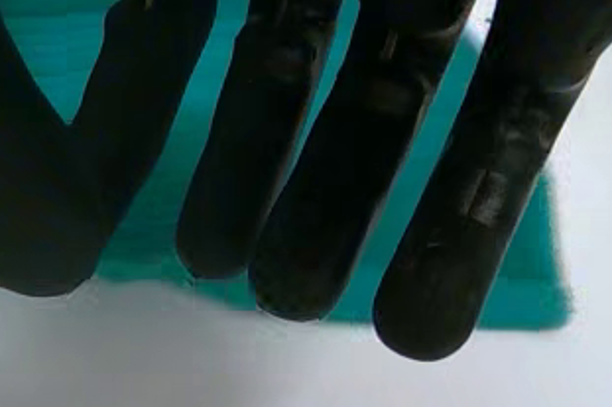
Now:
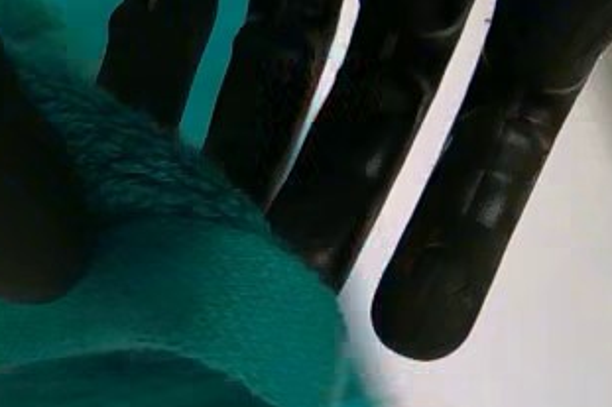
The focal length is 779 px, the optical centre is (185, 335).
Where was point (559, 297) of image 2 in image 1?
out of view
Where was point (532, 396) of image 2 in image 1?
out of view
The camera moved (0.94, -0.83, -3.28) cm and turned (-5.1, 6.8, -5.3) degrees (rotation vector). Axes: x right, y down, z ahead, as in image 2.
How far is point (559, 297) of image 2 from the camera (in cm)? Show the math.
Match in image 1: out of view, so can't triangulate
Depth by eye ≈ 50.0 cm
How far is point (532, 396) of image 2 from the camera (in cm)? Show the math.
Match in image 1: out of view, so can't triangulate
Depth by eye ≈ 44.7 cm
